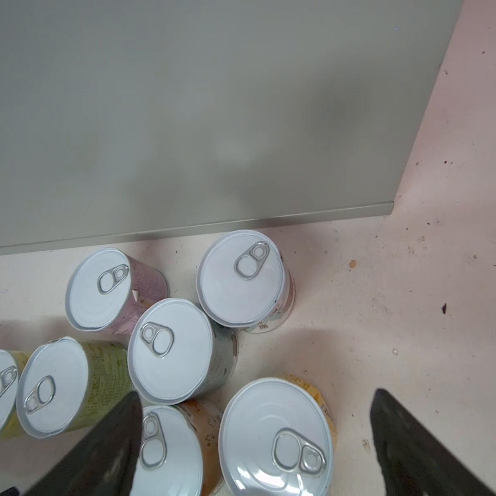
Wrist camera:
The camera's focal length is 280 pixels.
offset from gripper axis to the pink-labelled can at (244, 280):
Left: 0.3 centimetres, then down: 3.3 centimetres.
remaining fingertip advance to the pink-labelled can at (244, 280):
12.4 centimetres.
